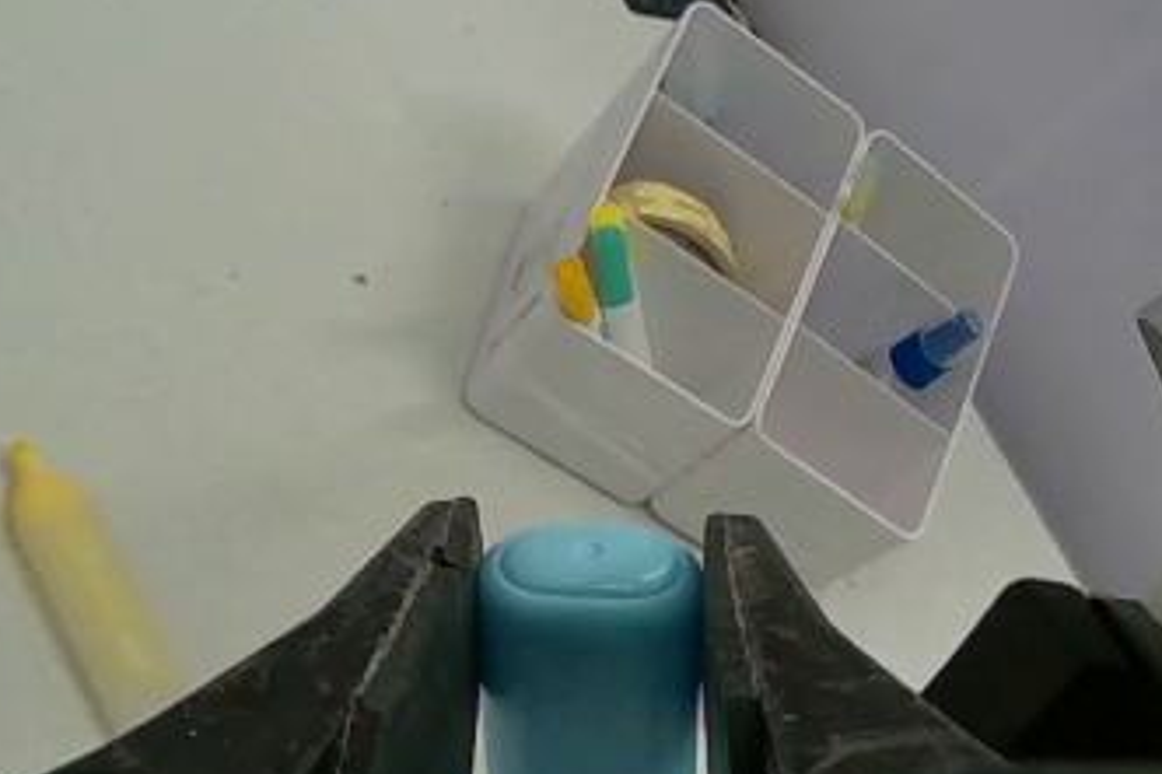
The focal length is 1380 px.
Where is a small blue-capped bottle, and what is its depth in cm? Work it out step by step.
Location: (936, 344)
Edges: (893, 386), (970, 309)
Size in the image = √((970 - 893)² + (386 - 309)²) = 109 px
Physical size ≈ 4.6 cm
Depth = focal length × physical size / size in the image = 1380 × 4.6 / 109 = 58.2 cm
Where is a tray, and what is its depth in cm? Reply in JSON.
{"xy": [603, 422], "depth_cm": 54.9}
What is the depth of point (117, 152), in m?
0.516
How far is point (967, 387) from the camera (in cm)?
60.5
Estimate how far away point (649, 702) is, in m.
0.140
